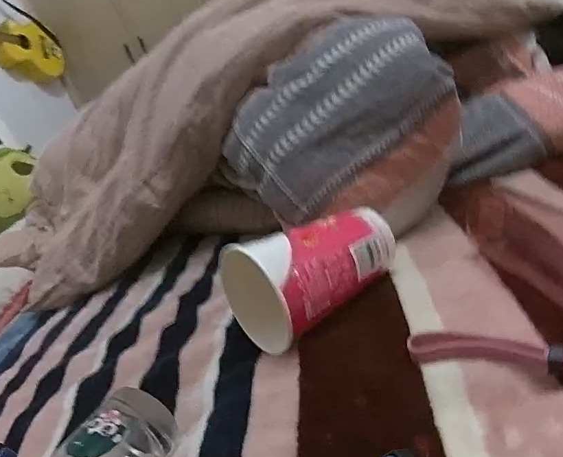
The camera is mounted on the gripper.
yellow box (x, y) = not in the image
pixel of the strap = (492, 346)
